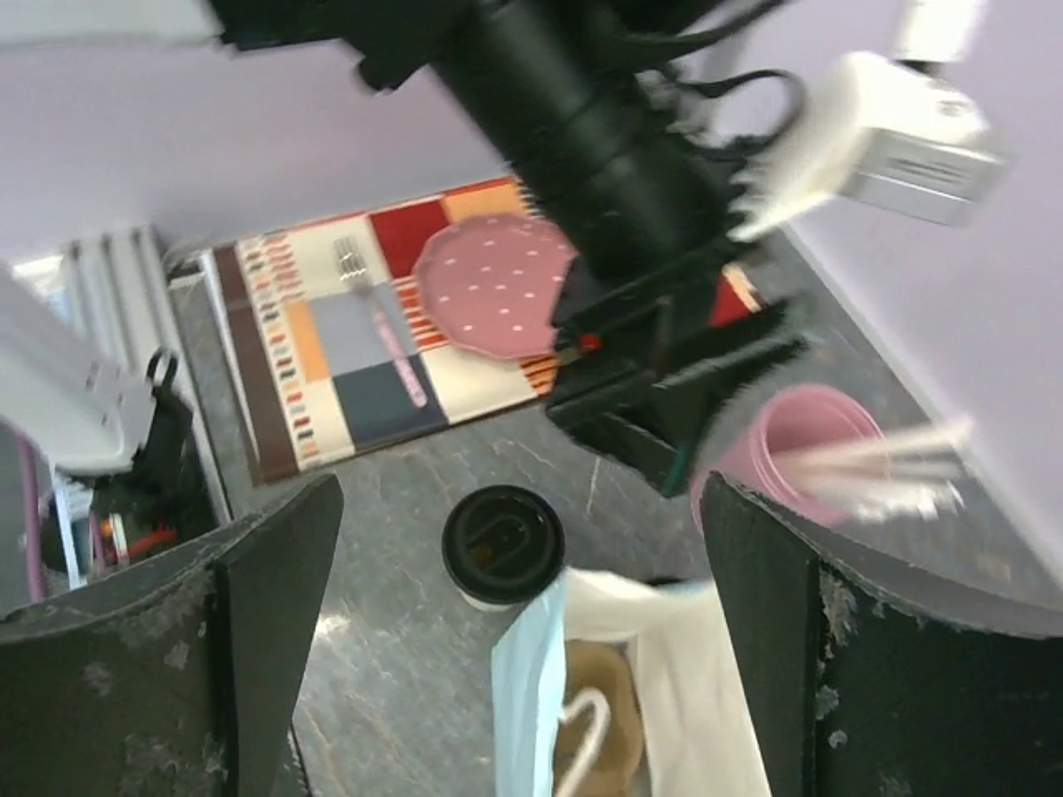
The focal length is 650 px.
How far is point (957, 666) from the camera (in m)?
0.062
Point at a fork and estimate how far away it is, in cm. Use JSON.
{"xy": [352, 266], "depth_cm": 71.0}
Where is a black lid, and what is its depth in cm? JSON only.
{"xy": [504, 535], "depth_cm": 46.9}
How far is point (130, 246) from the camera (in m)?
0.688
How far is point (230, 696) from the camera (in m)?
0.093
